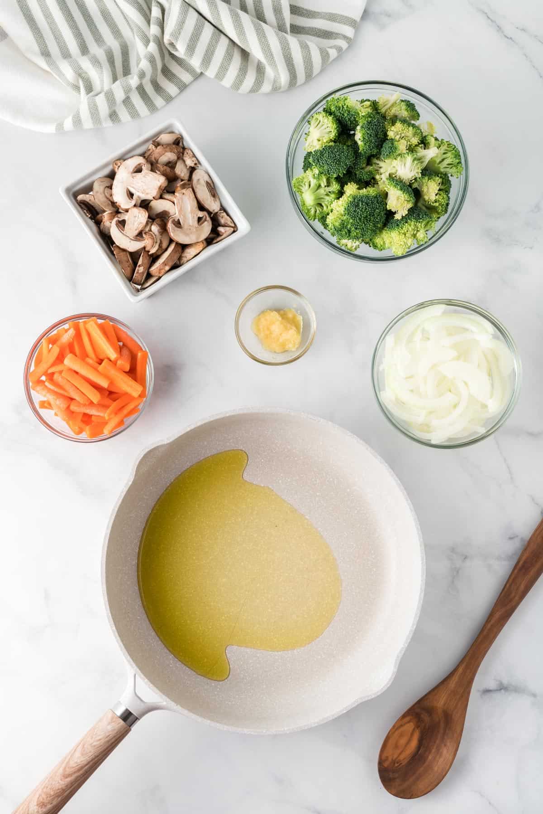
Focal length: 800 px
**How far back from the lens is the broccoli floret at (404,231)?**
It's about 24.3 inches away.

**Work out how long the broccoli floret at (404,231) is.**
close to 2.0 inches

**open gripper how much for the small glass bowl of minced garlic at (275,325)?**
2.7 inches or so.

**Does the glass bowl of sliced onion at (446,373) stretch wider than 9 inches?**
no

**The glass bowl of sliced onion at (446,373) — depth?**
I'd estimate 24.8 inches.

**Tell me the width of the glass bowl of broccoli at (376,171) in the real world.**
That'd be about 5.7 inches.

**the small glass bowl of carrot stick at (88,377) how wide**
About 4.2 inches across.

